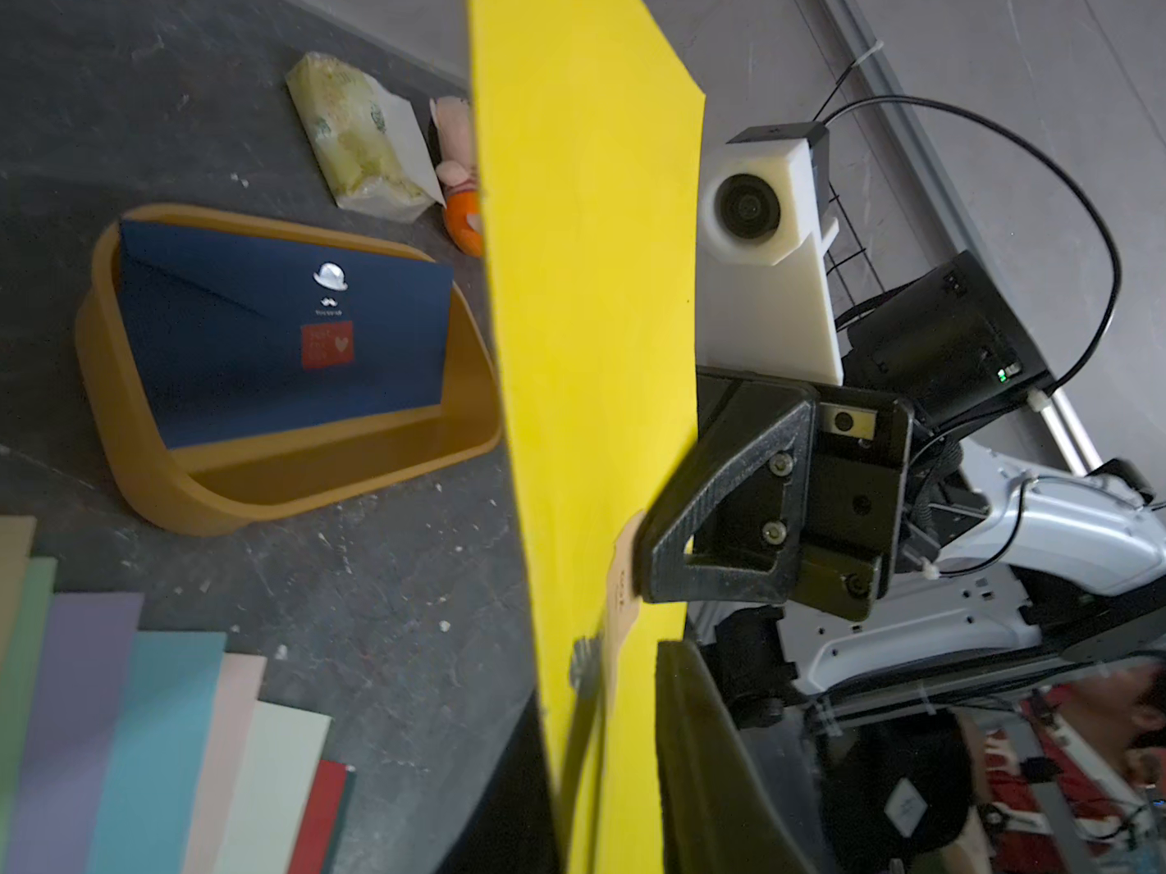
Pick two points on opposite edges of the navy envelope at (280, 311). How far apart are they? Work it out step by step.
Physical span ~ 10.8 cm
Endpoints: (270, 432), (287, 240)
Span in pixels = sqrt((287 - 270)**2 + (432 - 240)**2) = 193 px
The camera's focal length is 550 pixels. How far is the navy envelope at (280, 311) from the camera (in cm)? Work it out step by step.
Depth = focal length * physical span / span in pixels = 550 * 10.8 / 193 = 30.8 cm
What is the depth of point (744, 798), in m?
0.064
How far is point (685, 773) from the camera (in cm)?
6.8
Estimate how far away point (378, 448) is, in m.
0.386
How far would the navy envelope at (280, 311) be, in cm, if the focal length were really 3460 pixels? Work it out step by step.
Depth = focal length * physical span / span in pixels = 3460 * 10.8 / 193 = 193.6 cm
